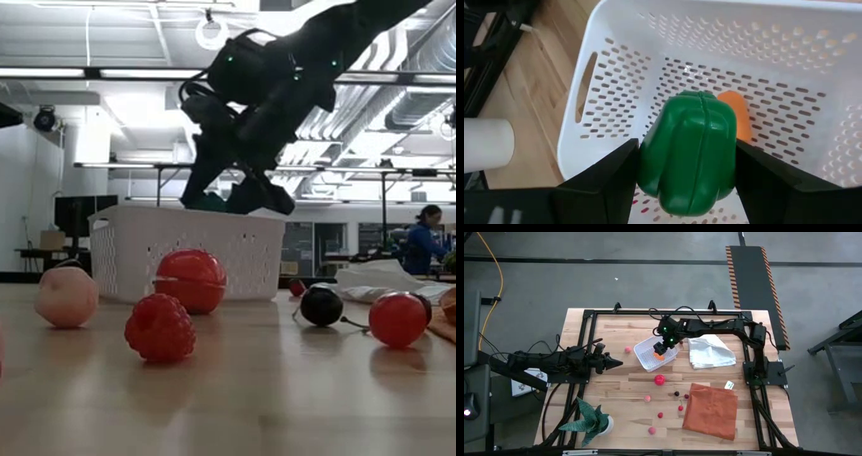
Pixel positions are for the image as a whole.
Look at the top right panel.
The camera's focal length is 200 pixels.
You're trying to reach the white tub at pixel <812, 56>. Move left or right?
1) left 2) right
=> 2
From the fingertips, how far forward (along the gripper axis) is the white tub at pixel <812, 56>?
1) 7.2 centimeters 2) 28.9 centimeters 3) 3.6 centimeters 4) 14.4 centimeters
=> 3
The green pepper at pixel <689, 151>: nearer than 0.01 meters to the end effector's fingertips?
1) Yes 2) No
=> 2
